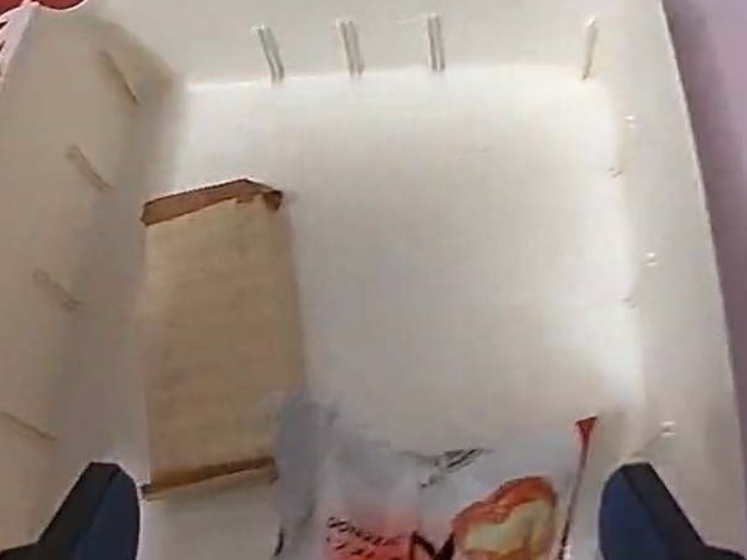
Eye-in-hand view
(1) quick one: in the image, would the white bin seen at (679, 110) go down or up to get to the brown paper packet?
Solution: down
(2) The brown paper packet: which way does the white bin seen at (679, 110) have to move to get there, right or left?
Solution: left
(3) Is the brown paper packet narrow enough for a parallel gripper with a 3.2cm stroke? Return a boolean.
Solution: false
